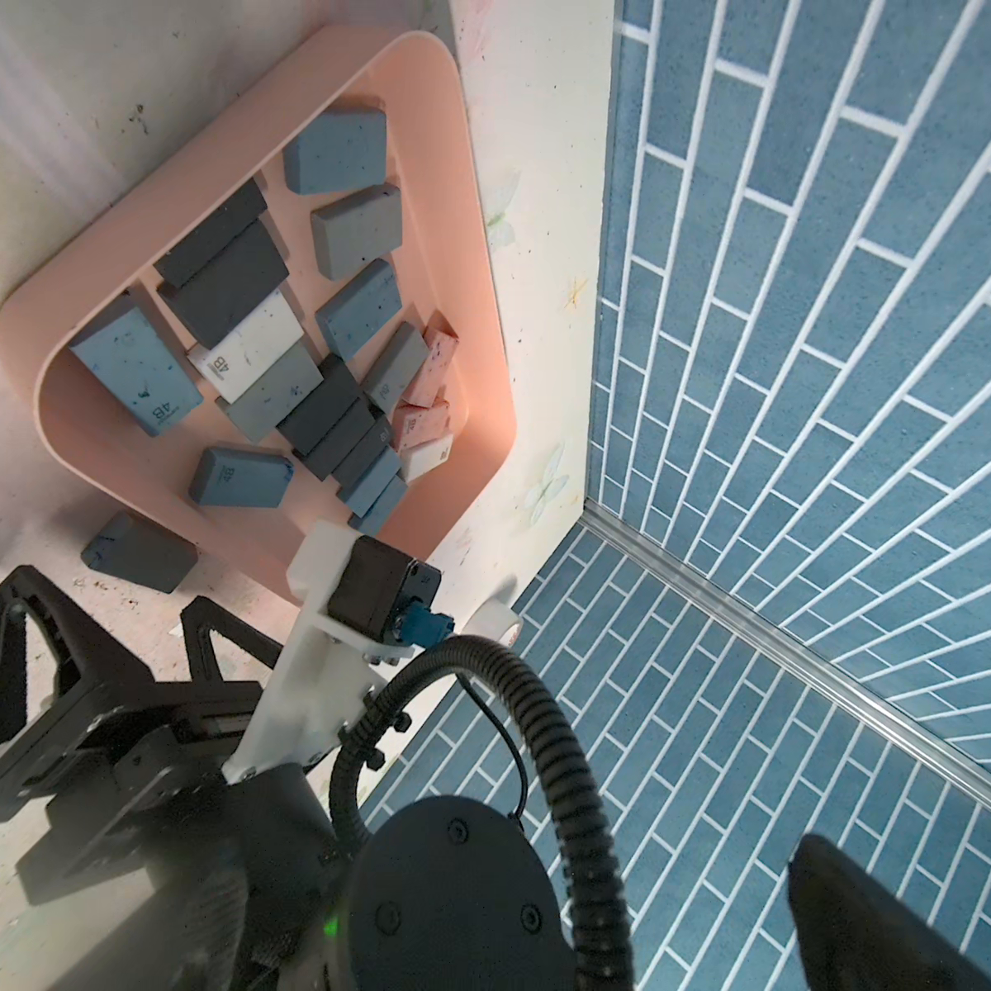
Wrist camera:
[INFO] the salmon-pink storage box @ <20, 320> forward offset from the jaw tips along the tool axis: 10.7 cm
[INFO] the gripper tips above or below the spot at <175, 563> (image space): Below
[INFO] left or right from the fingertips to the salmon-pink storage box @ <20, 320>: Left
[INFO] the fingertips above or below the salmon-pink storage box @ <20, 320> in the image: Below
